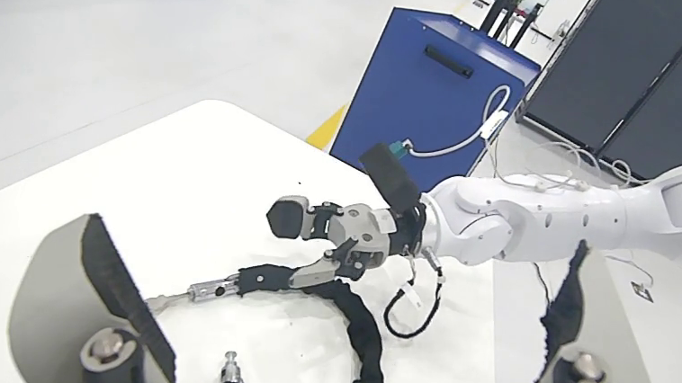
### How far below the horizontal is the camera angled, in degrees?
approximately 30°

